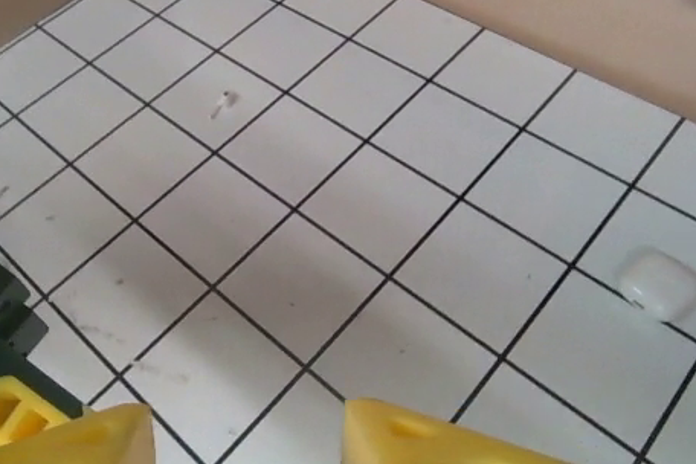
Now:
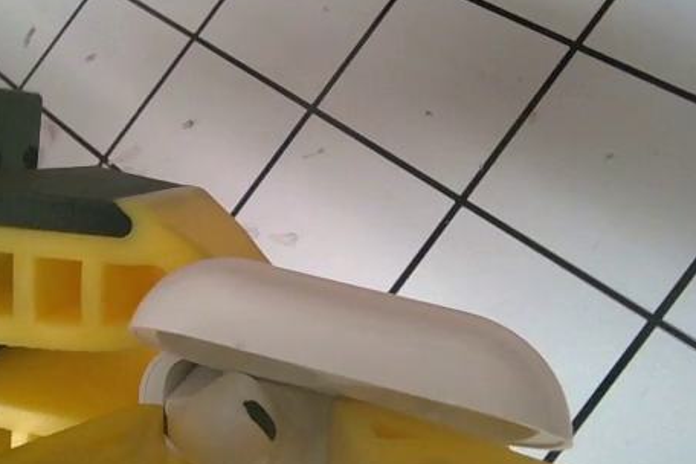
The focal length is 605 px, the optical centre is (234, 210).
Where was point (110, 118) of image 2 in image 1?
[56, 266]
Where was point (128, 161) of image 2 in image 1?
[65, 301]
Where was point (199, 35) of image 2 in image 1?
[138, 220]
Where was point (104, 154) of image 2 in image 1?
[46, 293]
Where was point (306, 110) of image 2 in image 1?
[208, 288]
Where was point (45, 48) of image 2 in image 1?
[13, 203]
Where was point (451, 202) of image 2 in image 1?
[299, 368]
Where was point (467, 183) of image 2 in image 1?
[312, 356]
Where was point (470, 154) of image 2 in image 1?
[316, 337]
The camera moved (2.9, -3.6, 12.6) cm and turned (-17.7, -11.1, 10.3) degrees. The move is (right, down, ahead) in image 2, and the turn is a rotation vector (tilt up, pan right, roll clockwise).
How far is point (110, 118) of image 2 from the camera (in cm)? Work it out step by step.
In image 1: (56, 266)
Lens distortion: small
Without the rotation = (56, 266) rotated by (17.7, 11.1, -10.3) degrees = (172, 99)
Parallax in x = 172 - 110 = 62 px
Pixels from centre = 172 - 234 = -62 px
Depth = (focal length × move right - pixels from centre × move ahead) / parallax = (605 × 2.9 - (-62) × 12.6) / 62 = (1754.5 - (-781.2)) / 62 = 2535.7 / 62 = 40.9 cm
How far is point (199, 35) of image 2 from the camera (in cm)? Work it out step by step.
In image 1: (138, 220)
Lens distortion: small
Without the rotation = (138, 220) rotated by (17.7, 11.1, -10.3) degrees = (241, 37)
Parallax in x = 241 - 199 = 42 px
Pixels from centre = 241 - 234 = 7 px
Depth = (focal length × move right - pixels from centre × move ahead) / parallax = (605 × 2.9 - 7 × 12.6) / 42 = (1754.5 - 88.2) / 42 = 1666.3 / 42 = 39.7 cm
